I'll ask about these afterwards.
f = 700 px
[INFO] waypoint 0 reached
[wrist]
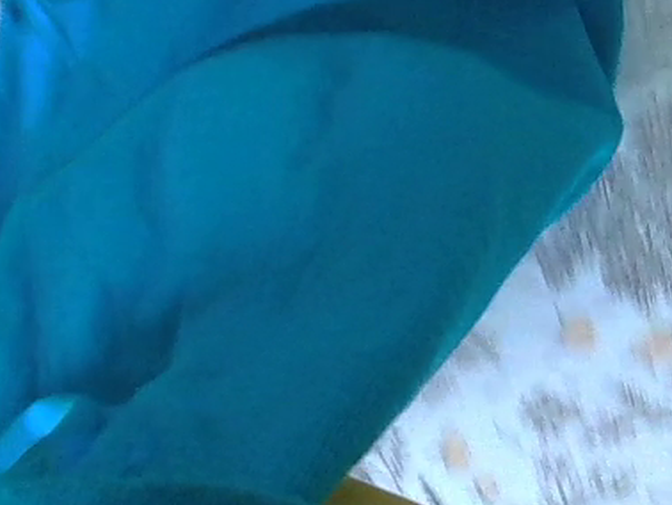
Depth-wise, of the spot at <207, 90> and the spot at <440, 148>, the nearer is the spot at <440, 148>.
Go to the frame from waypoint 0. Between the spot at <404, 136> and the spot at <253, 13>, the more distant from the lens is the spot at <253, 13>.
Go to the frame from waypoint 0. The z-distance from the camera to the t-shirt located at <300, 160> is 30 cm.
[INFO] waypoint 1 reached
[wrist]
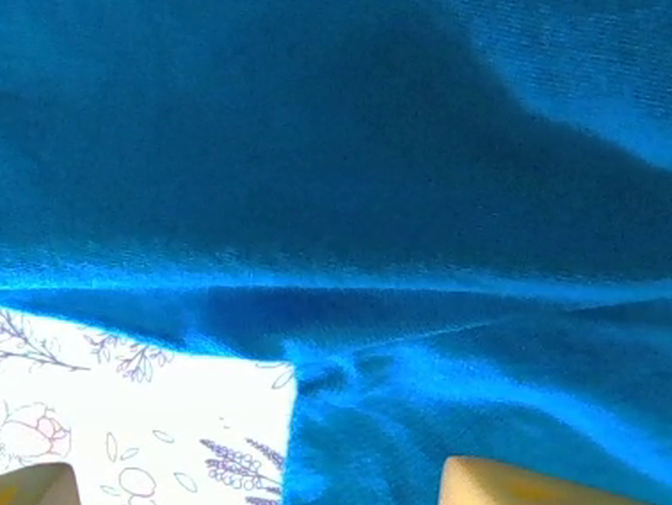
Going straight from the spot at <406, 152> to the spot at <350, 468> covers 6 cm.
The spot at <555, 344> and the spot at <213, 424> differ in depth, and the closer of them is the spot at <555, 344>.
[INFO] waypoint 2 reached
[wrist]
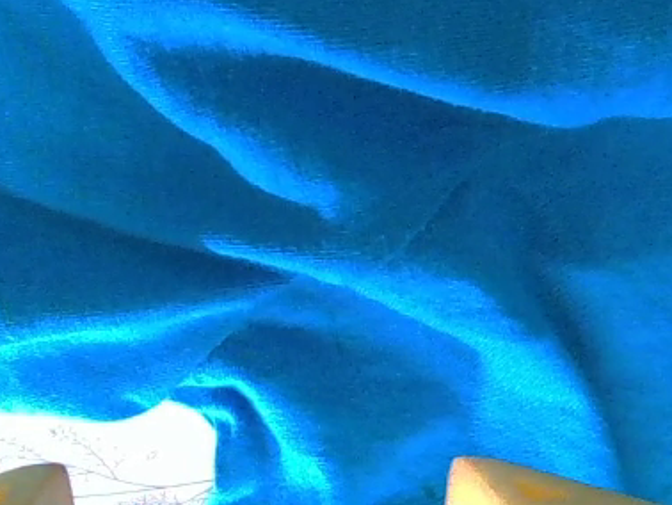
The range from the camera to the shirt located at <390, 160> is 11 cm.
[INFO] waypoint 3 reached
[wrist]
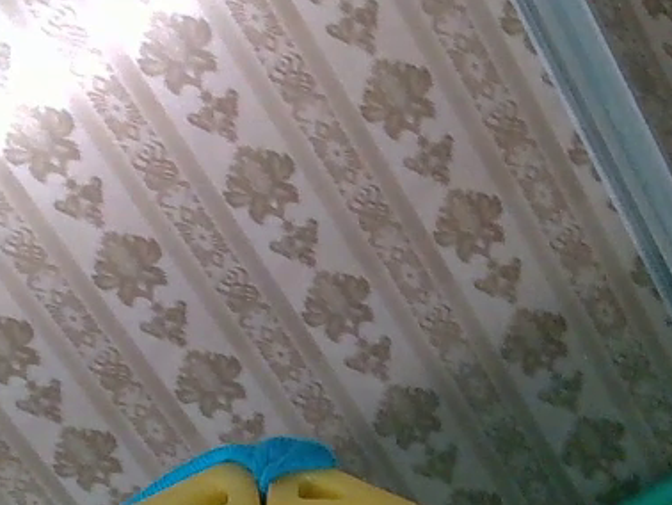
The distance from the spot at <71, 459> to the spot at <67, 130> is 31 cm.
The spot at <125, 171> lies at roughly 59 cm from the camera.
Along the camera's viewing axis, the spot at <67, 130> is 57 cm out.
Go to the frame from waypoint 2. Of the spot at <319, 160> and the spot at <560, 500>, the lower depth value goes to the spot at <560, 500>.
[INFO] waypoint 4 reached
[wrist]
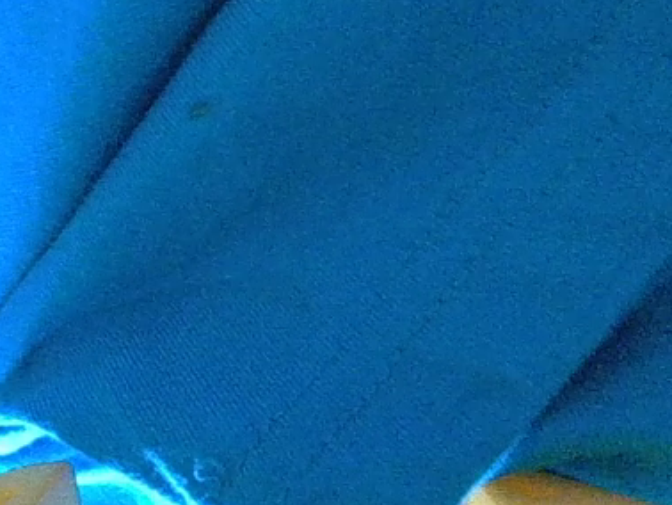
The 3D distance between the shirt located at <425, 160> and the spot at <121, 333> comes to 5 cm.
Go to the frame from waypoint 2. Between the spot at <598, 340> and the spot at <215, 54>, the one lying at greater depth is the spot at <598, 340>.
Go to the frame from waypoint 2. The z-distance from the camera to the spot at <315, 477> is 14 cm.
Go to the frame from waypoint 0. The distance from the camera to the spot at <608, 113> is 28 cm.
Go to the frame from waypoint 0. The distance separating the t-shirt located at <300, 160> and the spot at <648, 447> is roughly 17 cm.
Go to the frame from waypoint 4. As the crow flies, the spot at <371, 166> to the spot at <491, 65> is 2 cm.
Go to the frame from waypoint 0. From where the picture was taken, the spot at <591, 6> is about 29 cm away.
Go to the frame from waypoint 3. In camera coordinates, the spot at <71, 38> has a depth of 55 cm.
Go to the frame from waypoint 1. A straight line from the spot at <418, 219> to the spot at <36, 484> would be 7 cm long.
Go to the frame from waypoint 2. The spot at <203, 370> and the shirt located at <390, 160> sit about 5 cm from each other.
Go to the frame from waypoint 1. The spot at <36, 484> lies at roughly 8 cm from the camera.
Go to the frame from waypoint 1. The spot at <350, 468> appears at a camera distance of 14 cm.
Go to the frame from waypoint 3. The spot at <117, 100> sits 57 cm from the camera.
